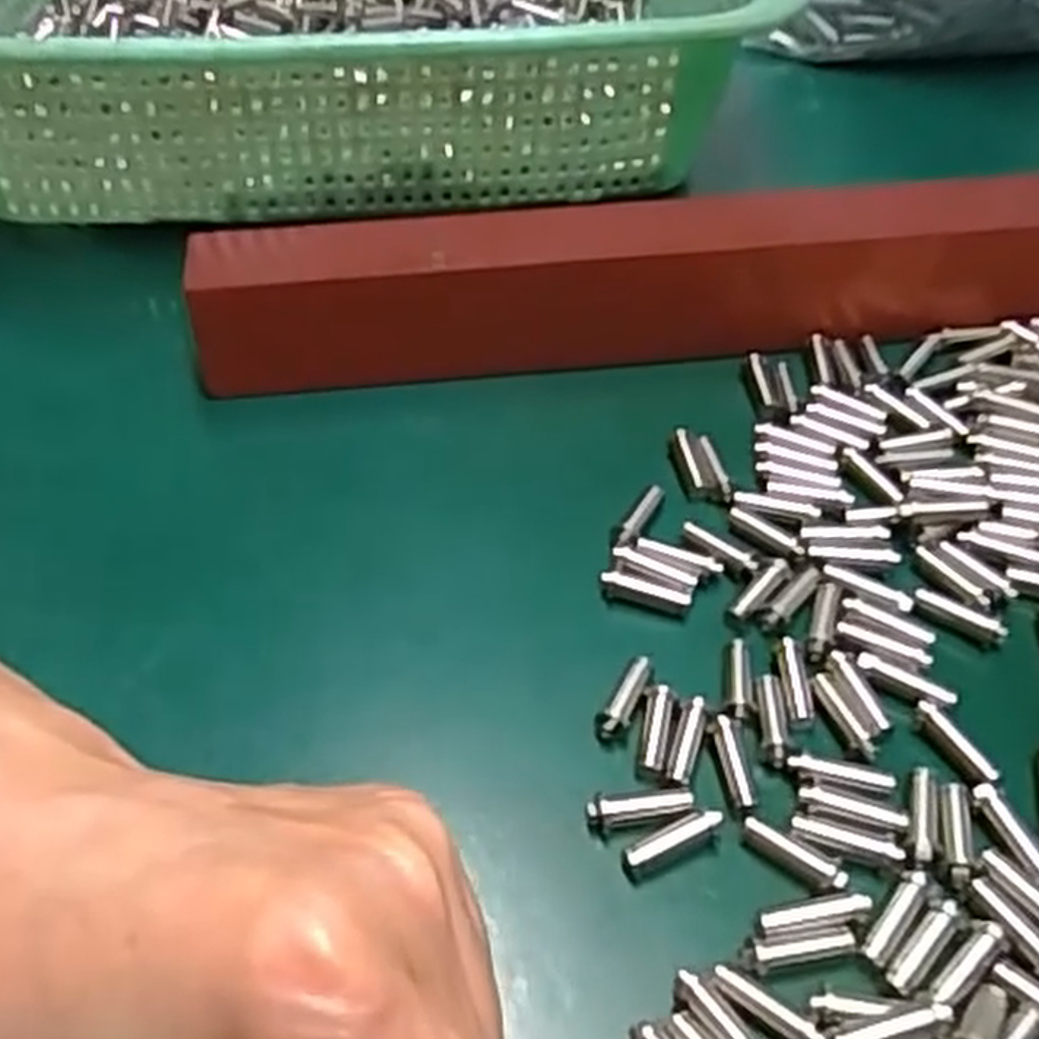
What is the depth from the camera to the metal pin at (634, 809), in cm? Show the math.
Opposite edges: (586, 816), (694, 805)
Physical span across the line of sight ≈ 2.2 cm
Apparent span = √((694 − 586)² + (816 − 805)²) = 109 px
Focal length ≈ 1160 px
Distance from the camera = focal length × physical span / apparent span = 1160 × 2.2 / 109 = 23.4 cm
